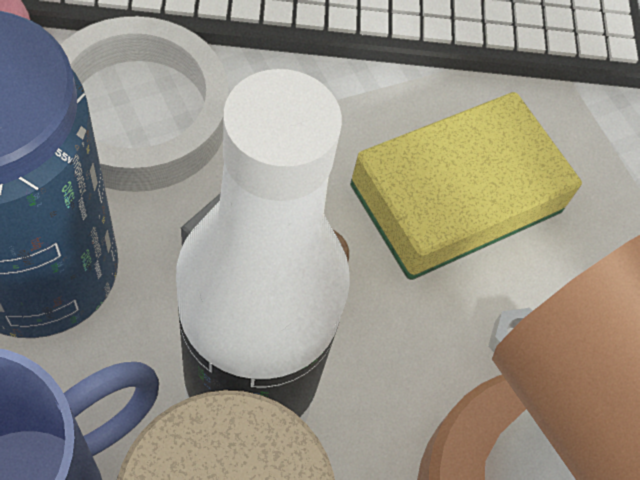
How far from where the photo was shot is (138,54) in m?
0.510

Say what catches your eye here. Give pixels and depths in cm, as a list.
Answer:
- bottle (266, 249): 25.8 cm
- mug (43, 421): 38.8 cm

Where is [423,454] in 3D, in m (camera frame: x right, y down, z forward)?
(0.049, 0.101, 0.420)

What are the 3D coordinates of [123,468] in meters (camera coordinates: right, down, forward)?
(-0.059, 0.069, 0.269)

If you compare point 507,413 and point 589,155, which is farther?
point 589,155

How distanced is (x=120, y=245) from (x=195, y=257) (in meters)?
0.183

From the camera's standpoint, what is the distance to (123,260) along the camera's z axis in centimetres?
45.6

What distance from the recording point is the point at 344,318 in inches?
17.87

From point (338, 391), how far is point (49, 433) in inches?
5.37

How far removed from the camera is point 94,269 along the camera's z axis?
0.404 metres

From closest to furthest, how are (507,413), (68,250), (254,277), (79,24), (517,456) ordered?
(254,277) < (517,456) < (68,250) < (507,413) < (79,24)

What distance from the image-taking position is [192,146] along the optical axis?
46.4cm

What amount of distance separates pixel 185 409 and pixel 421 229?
20.1 centimetres

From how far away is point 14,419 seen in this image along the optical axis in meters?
0.389

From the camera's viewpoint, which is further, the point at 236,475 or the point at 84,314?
the point at 84,314

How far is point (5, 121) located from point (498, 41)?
318mm

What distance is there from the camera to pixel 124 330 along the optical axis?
438 mm

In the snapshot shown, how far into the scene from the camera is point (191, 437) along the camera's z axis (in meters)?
0.275
